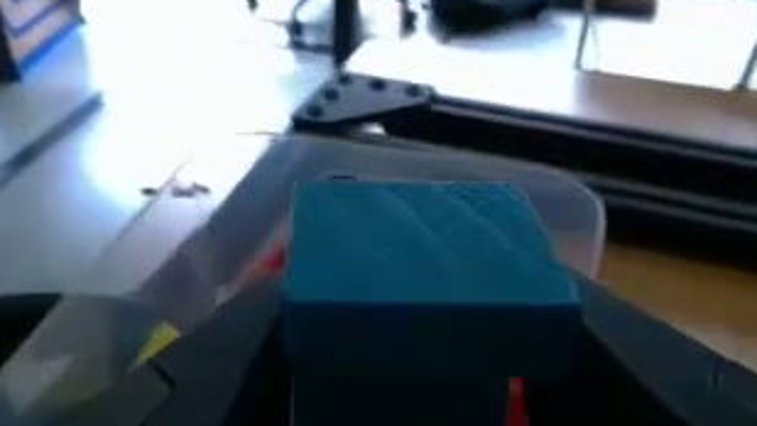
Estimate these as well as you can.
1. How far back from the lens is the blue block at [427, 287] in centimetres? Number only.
8.1
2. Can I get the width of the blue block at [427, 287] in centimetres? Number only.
2.9
